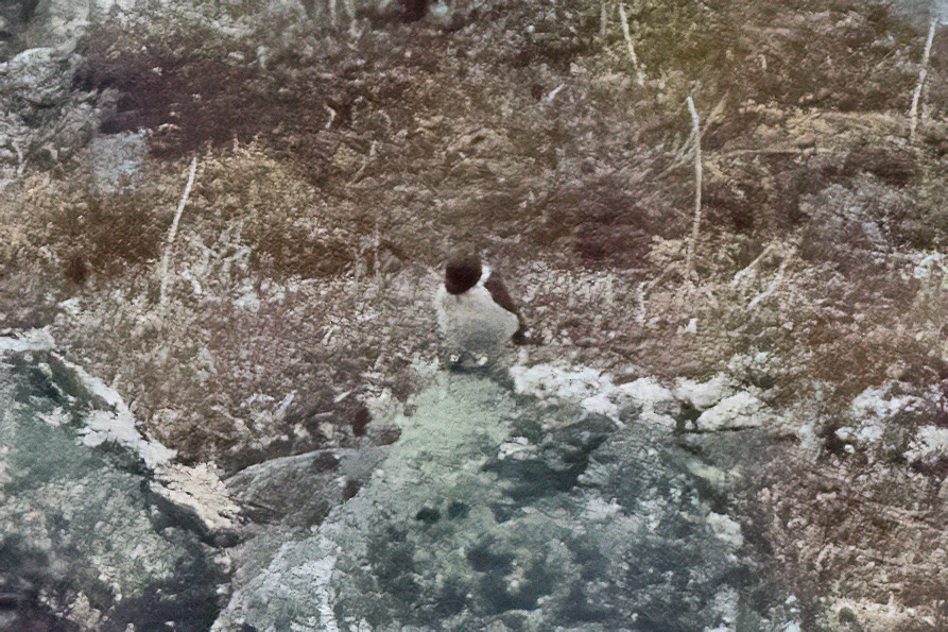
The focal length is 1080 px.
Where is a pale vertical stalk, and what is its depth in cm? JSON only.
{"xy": [697, 189], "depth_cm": 147.3}
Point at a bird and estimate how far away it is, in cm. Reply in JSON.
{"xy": [476, 311], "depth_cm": 146.8}
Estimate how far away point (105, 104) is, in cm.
154.4
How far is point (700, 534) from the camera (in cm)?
142.6
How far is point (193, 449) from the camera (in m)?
1.47
